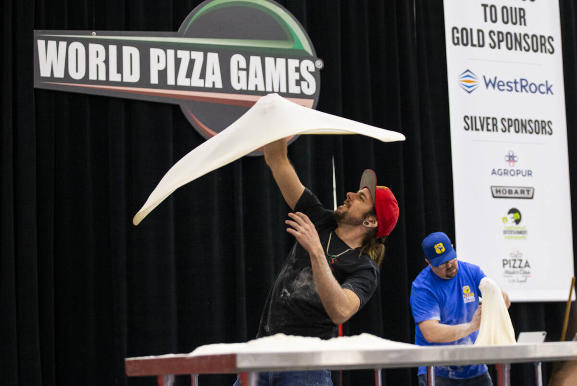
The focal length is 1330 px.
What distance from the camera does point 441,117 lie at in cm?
814

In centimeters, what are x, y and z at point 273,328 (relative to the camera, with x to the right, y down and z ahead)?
(-4, 40, 391)

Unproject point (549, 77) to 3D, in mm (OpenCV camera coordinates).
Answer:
(1700, -752, 8625)

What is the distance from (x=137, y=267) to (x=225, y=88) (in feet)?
3.78

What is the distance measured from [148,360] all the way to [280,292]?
4.54 ft

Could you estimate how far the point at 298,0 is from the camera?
751 cm

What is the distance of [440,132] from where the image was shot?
8125 mm

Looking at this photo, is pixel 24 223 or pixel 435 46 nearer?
pixel 24 223

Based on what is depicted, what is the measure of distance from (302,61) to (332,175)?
66 cm

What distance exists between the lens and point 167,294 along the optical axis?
21.7ft

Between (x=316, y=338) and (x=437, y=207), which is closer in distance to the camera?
(x=316, y=338)

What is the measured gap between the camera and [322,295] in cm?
361

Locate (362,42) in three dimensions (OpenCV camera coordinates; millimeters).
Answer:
(435, -886, 7816)

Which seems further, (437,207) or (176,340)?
(437,207)

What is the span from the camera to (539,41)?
28.4 feet

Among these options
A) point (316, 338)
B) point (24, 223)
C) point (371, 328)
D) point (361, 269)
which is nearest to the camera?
point (316, 338)

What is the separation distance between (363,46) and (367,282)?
391cm

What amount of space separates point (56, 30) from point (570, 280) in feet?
11.9

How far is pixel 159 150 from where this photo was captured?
6.84 m

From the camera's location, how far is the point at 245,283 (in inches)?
275

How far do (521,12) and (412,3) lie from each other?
0.86m

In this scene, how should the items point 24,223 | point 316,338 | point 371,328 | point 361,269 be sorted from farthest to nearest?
1. point 371,328
2. point 24,223
3. point 361,269
4. point 316,338

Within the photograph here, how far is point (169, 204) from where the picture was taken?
6.70 m
